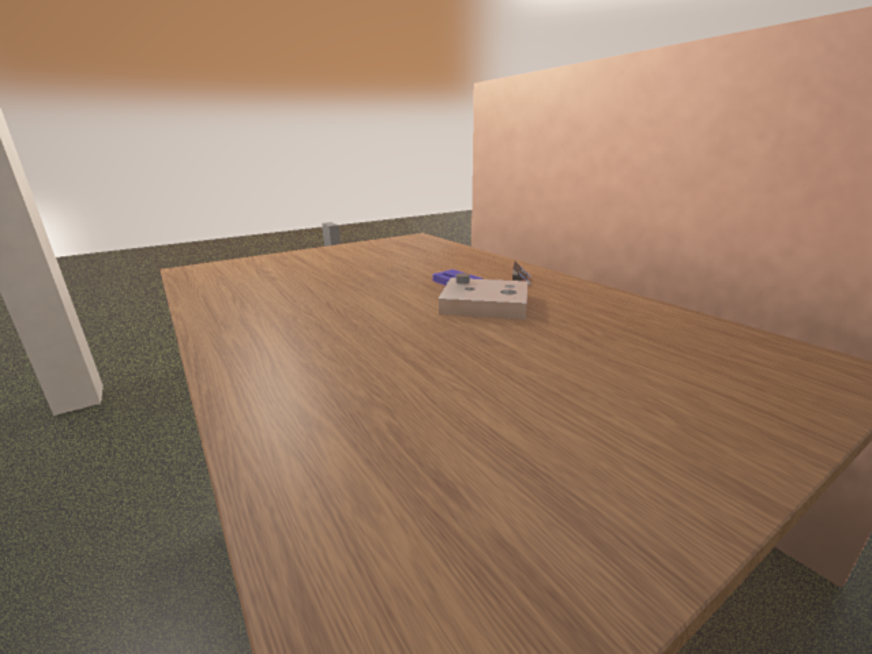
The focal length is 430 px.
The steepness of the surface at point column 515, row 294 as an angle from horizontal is 4 deg.
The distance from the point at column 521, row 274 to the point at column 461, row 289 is 20.8 cm.
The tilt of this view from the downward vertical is 67 deg.
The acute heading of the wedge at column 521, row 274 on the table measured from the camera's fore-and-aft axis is 13 deg.
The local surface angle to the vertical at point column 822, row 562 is 0 deg.
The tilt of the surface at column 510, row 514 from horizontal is 0 deg.
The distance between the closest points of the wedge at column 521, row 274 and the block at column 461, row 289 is 7.7 cm.
